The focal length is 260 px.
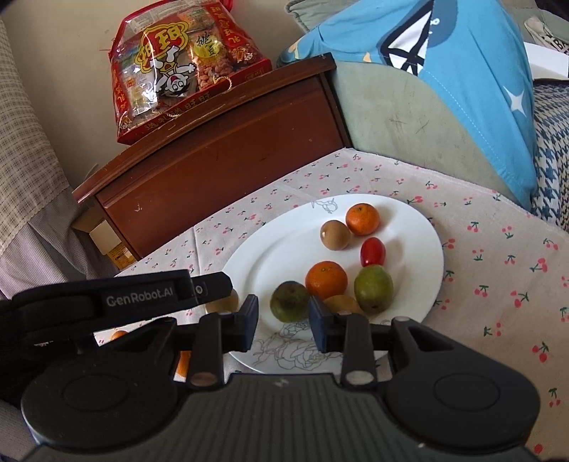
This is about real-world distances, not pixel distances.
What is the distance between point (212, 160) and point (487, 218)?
14.96 inches

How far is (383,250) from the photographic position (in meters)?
0.197

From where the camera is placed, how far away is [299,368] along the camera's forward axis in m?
0.152

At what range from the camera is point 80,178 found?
0.686 m

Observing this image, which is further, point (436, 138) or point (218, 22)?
point (218, 22)

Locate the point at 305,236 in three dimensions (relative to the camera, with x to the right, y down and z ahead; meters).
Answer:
(0.025, -0.004, 0.275)

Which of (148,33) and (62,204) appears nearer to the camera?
(148,33)

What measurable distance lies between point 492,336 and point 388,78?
0.927 feet

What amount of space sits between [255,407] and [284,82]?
411 mm

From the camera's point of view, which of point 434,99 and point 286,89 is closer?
point 434,99

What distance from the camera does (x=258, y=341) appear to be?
18.5cm

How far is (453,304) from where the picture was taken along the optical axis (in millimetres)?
150

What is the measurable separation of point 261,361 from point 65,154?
2.998 feet

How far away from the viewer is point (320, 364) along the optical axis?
0.488 feet

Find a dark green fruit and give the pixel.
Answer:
[290, 300]

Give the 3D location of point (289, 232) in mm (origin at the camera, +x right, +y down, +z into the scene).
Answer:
(9, -8, 286)

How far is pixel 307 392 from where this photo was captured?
0.052 meters

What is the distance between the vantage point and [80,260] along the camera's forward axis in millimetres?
501
